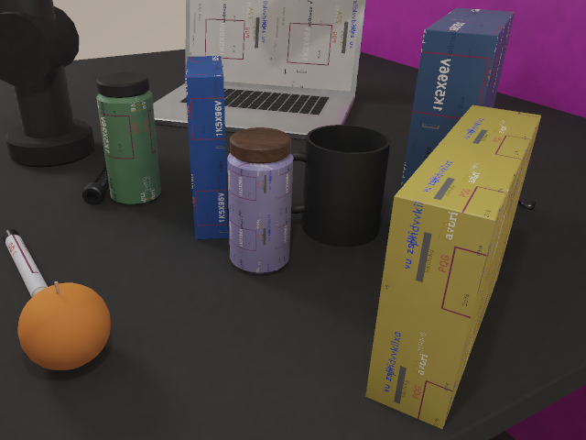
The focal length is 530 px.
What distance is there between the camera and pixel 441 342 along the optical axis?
13.42 inches

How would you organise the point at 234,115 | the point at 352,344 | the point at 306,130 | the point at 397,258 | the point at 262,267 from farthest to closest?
the point at 234,115, the point at 306,130, the point at 262,267, the point at 352,344, the point at 397,258

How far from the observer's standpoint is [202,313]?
1.531 ft

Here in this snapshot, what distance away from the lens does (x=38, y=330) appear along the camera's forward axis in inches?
14.40

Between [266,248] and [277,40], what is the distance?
65.6cm

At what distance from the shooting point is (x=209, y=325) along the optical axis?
0.453 metres

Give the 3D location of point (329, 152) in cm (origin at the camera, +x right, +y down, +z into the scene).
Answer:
(3.6, -6.7, 52.9)

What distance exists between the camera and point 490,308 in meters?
0.492

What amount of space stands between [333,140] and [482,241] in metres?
0.325

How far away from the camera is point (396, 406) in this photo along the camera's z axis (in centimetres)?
38.2

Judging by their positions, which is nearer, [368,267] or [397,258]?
[397,258]

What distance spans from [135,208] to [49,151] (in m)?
0.190

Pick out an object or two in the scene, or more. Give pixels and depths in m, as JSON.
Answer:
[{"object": "box", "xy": [446, 259], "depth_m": 0.315}, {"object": "laptop", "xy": [275, 61], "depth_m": 1.053}, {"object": "marker", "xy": [24, 262], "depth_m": 0.496}]

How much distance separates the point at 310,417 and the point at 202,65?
348 millimetres

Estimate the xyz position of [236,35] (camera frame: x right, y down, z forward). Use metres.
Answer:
(-0.112, -0.368, 1.054)

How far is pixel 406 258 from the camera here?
1.074ft

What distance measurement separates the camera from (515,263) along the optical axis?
22.05 inches

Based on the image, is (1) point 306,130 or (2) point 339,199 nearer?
(2) point 339,199
